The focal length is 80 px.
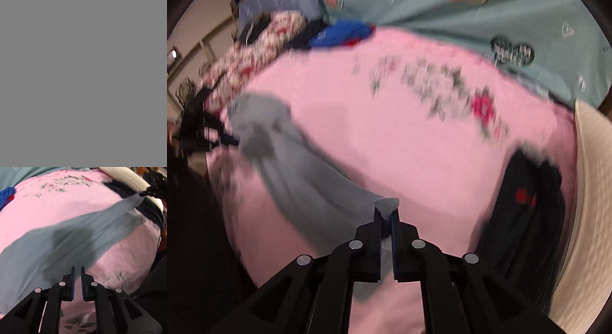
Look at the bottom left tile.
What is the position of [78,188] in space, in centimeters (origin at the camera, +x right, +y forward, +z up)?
(-1.9, 28.7, 28.9)

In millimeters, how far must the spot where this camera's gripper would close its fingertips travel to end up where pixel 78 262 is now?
38

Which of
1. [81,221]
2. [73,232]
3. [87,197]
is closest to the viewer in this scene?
[73,232]

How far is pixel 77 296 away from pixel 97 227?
175 millimetres

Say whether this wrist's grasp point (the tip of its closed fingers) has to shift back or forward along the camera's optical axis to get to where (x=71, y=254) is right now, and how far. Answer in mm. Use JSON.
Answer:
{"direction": "forward", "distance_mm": 39}

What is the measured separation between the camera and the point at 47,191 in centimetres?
25.6

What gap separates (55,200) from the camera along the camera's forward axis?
9.47 inches

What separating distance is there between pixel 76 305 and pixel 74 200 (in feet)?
1.084

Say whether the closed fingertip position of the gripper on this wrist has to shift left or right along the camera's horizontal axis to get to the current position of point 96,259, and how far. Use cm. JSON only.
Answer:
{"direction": "right", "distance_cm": 4.2}

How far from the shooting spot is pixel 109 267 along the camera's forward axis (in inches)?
7.12

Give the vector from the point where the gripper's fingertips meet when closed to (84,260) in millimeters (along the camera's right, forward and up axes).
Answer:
(12, 42, 11)

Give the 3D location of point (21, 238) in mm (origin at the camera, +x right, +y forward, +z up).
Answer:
(-172, 169, 33)

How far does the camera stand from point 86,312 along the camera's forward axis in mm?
137

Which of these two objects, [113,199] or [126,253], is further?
[113,199]

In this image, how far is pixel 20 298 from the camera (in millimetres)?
122

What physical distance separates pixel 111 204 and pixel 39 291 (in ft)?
1.171

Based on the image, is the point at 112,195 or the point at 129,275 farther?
the point at 112,195

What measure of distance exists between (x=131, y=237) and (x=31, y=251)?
0.292 m

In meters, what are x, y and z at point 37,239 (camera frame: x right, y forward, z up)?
(-0.114, 0.173, 0.026)

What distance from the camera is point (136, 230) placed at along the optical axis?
23.8cm

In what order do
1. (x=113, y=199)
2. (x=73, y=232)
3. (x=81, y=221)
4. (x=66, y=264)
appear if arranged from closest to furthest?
1. (x=66, y=264)
2. (x=73, y=232)
3. (x=81, y=221)
4. (x=113, y=199)

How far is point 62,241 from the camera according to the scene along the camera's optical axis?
0.566ft

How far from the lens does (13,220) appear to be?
0.189m

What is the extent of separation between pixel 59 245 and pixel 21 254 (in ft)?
0.349

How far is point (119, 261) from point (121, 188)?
1.713 feet

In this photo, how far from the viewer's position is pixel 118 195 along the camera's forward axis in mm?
346

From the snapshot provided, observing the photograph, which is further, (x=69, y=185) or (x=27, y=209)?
(x=69, y=185)
